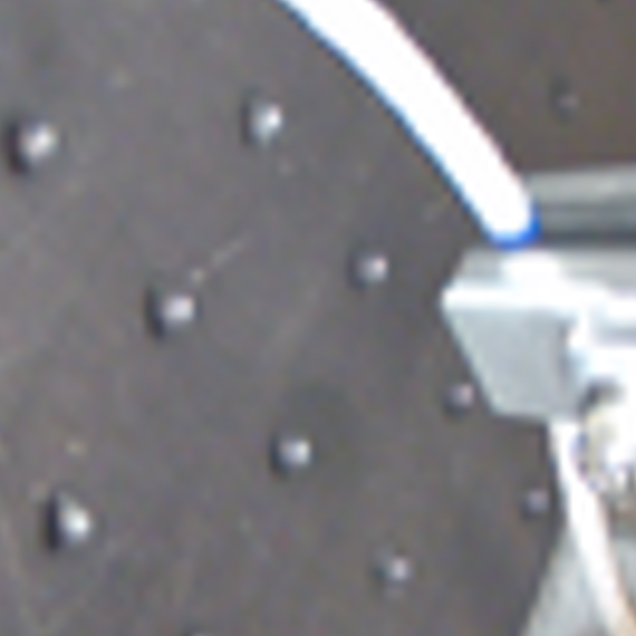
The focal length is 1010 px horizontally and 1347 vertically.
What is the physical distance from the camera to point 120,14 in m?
0.123

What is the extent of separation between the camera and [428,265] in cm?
15.7

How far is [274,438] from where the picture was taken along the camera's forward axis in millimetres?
143

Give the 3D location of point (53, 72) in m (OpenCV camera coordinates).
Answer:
(-0.032, -0.022, 0.117)

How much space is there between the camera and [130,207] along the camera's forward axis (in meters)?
0.123

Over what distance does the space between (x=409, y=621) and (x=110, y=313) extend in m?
0.062

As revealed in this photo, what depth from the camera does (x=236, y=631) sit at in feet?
0.437

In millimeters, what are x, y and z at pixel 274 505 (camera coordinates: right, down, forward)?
(-6, 19, 137)

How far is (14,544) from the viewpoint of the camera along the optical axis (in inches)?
4.47

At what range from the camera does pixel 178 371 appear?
0.419 feet

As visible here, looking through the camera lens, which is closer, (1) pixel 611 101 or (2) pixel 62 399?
(2) pixel 62 399

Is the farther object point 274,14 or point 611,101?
point 611,101

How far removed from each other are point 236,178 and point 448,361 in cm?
4.5

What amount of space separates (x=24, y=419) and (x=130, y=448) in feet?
0.048

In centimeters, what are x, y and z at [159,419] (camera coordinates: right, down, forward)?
(-2.0, 1.0, 12.6)

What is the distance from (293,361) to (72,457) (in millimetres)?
35

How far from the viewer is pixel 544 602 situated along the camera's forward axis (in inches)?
6.83

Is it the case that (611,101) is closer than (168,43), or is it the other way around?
(168,43)

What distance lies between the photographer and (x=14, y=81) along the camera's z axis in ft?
0.373

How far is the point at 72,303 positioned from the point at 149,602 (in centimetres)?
3.0

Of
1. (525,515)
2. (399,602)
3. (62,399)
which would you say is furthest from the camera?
(525,515)

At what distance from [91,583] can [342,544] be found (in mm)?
40

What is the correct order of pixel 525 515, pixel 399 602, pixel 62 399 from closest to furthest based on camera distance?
1. pixel 62 399
2. pixel 399 602
3. pixel 525 515
